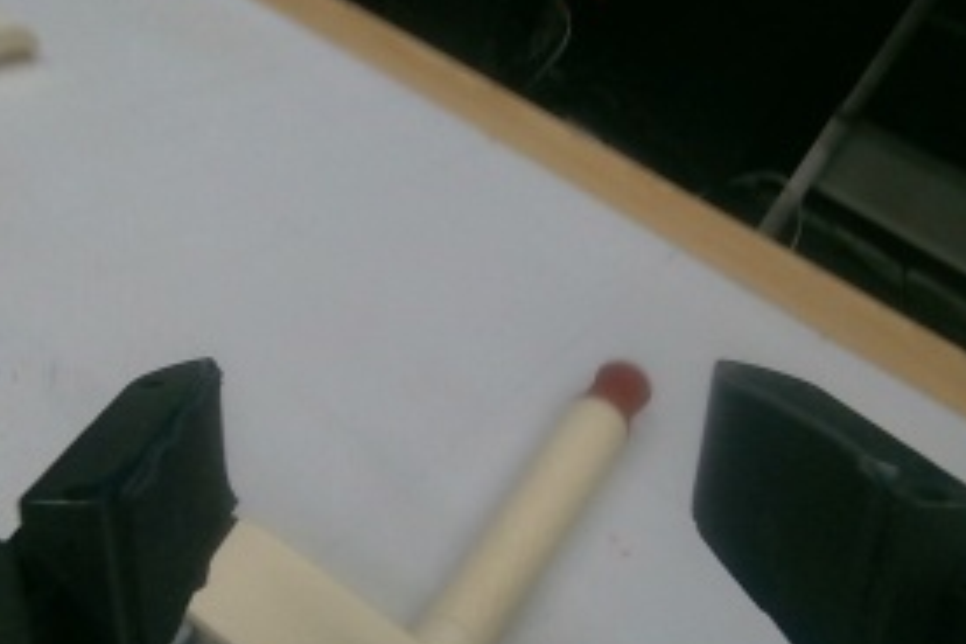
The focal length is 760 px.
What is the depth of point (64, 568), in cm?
6.7
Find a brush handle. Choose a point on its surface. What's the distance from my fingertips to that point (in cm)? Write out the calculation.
Where the fingertips would meet: pixel (461, 432), depth ≈ 11.2 cm
Brush handle: pixel (470, 610), depth ≈ 21.4 cm
Ahead = object depth - fingertip depth = 21.4 - 11.2 = 10.2 cm
Right of the fingertips ≈ 1.1 cm
Down from the fingertips ≈ 5.6 cm
Total distance = √(ahead² + right² + down²) = √(10.2² + 1.1² + 5.6²) = 11.7 cm
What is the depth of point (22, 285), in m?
0.275
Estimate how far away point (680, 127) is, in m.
1.753
